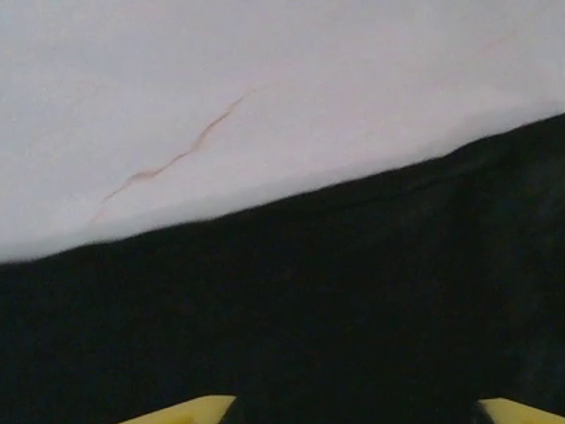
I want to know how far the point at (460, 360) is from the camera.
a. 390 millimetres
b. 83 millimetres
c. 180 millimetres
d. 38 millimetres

c

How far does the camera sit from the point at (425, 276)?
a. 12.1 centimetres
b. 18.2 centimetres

b

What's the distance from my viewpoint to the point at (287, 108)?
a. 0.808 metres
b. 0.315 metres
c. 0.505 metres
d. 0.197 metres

d

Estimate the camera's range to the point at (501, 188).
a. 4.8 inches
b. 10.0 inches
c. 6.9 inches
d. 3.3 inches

c

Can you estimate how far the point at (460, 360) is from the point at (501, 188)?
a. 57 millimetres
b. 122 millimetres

a

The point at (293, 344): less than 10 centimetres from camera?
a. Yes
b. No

b

